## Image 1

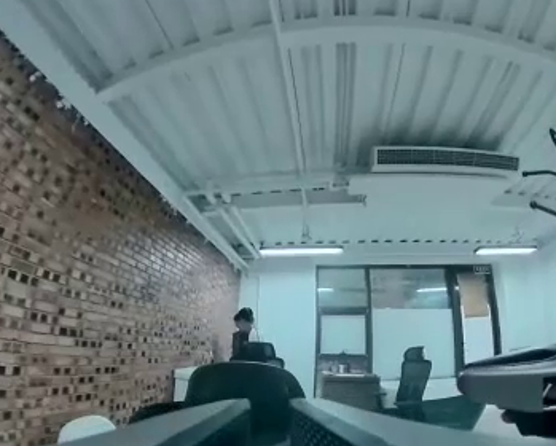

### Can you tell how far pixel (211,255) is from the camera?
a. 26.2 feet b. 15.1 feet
b

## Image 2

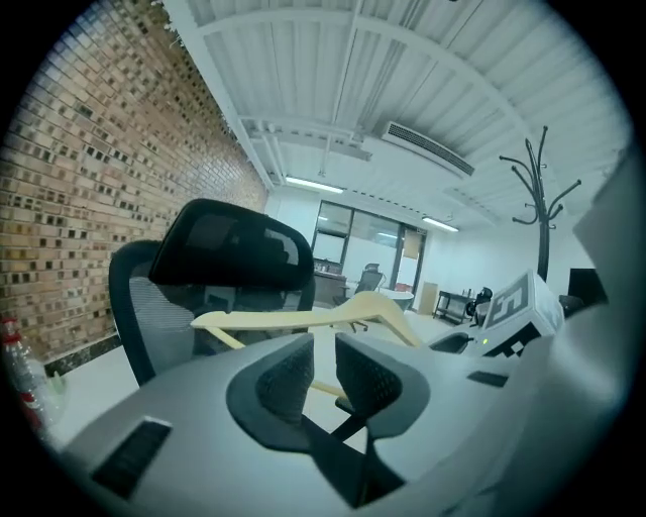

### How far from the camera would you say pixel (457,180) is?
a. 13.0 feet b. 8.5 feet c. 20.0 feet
b

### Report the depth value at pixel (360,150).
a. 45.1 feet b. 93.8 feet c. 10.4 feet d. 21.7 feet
c

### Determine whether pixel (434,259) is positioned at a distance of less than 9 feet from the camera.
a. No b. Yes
a

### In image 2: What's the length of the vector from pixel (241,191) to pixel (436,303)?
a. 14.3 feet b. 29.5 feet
b

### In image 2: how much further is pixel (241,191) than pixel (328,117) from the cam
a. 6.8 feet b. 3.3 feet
b

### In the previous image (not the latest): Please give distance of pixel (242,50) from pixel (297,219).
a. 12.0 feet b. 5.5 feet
a

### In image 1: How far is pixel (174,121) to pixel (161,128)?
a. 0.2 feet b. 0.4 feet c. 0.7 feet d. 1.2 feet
c

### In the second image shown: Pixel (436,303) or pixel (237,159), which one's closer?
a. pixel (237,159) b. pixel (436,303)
a

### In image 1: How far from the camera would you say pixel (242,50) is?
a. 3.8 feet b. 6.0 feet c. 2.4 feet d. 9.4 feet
b

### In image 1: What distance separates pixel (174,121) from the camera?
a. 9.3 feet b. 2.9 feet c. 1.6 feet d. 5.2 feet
a

